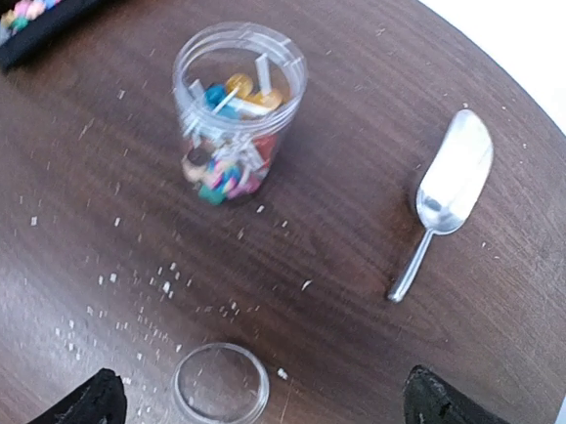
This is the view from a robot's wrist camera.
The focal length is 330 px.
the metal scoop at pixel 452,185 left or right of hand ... Right
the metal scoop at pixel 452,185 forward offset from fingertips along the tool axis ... 167 mm
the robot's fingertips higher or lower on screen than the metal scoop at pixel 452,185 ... Lower
